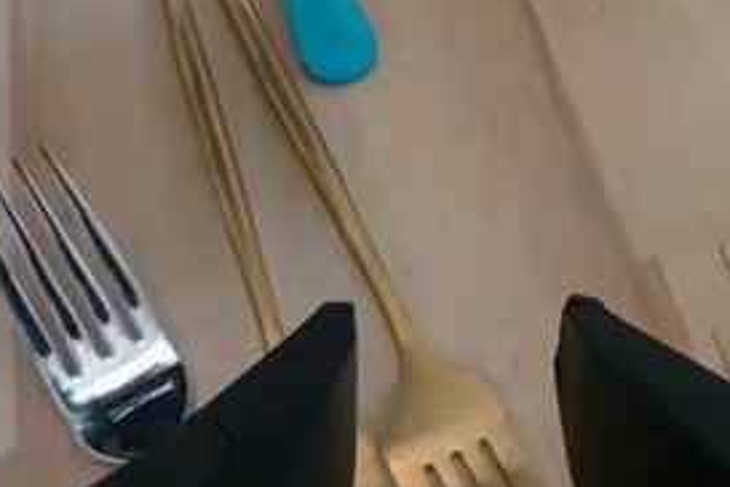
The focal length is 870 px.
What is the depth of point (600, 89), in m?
0.23
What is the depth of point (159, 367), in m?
0.18
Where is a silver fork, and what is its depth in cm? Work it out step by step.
Location: (108, 362)
Edge pixels: (22, 332), (130, 274)
Size in pixels = sqrt((130 - 22)**2 + (332 - 274)**2) = 123 px
Physical size ~ 2.5 cm
Depth = focal length * physical size / size in pixels = 870 * 2.5 / 123 = 17.7 cm
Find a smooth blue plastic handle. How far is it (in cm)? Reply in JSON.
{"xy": [332, 36], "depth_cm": 22.6}
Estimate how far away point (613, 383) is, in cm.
8.7
